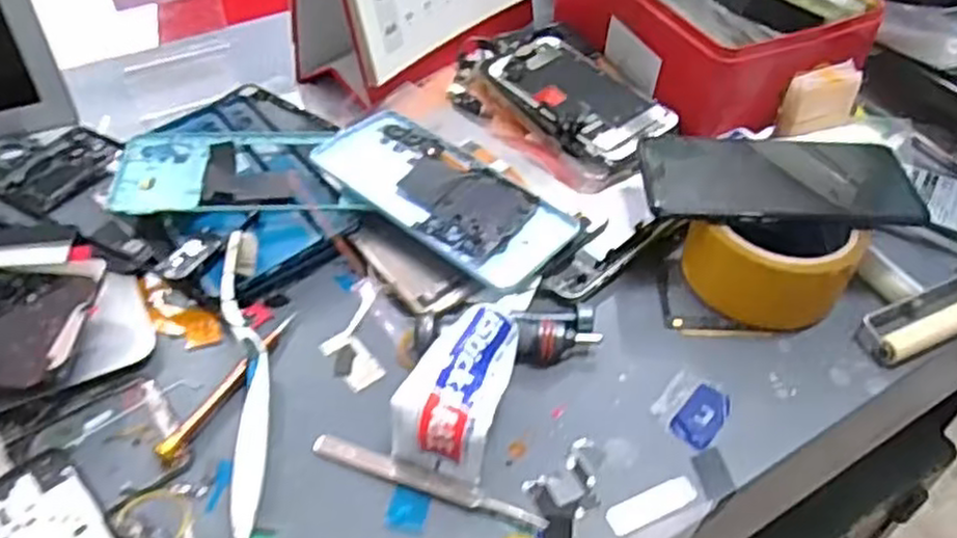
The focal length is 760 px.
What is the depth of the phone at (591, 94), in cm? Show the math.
Edge pixels: (489, 59), (635, 154)
Real size parallel to the image plane: about 12.3 cm
Size in pixels = sqrt((635 - 489)^2 + (154 - 59)^2) = 174 px
Depth = focal length * real size / size in pixels = 760 * 12.3 / 174 = 53.7 cm
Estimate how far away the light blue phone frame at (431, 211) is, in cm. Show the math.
Edge pixels: (334, 134), (548, 262)
Real size parallel to the image plane: about 15.4 cm
Size in pixels = sqrt((548 - 334)^2 + (262 - 134)^2) = 249 px
Depth = focal length * real size / size in pixels = 760 * 15.4 / 249 = 47.0 cm
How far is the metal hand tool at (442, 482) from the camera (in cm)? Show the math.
Edge pixels: (314, 441), (548, 525)
Real size parallel to the image plane: about 11.9 cm
Size in pixels = sqrt((548 - 314)^2 + (525 - 441)^2) = 249 px
Depth = focal length * real size / size in pixels = 760 * 11.9 / 249 = 36.3 cm
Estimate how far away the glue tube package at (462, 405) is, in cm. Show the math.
Edge pixels: (480, 303), (429, 470)
Real size parallel to the image plane: about 8.6 cm
Size in pixels = sqrt((480 - 429)^2 + (470 - 303)^2) = 175 px
Depth = focal length * real size / size in pixels = 760 * 8.6 / 175 = 37.3 cm
